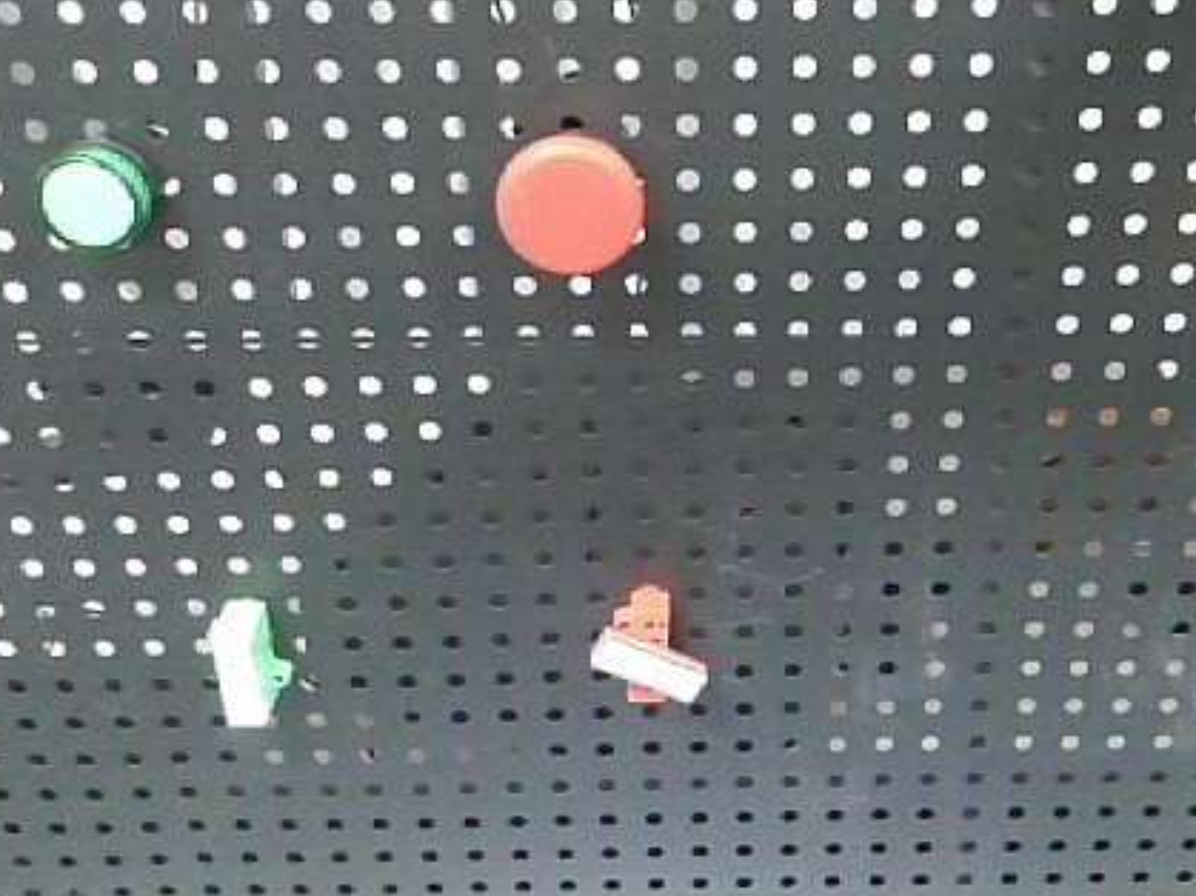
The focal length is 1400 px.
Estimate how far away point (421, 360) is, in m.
0.411
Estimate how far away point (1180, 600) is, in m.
0.457
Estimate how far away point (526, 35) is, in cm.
37.0
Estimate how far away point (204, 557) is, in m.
0.440
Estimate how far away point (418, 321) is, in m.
0.404
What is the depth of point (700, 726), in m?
0.475
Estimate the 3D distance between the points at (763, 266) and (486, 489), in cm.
11.1
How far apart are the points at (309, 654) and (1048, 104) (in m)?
0.289
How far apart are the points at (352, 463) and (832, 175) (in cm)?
16.9
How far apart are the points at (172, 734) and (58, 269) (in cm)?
17.0
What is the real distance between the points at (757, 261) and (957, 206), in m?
0.058
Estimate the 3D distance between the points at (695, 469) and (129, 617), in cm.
19.0
